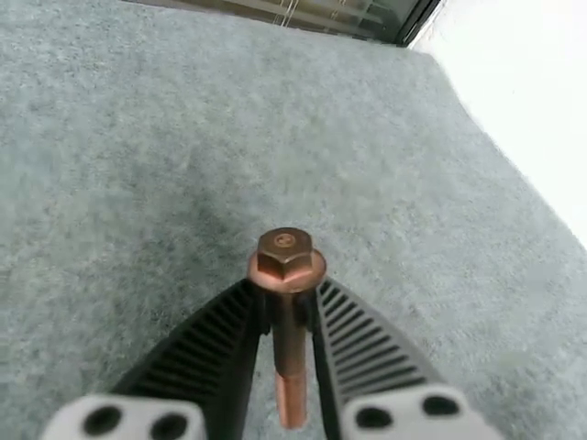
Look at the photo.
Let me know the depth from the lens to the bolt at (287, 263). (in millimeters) 108 mm
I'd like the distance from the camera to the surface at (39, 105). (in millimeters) 248 mm
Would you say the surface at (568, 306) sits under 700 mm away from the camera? yep
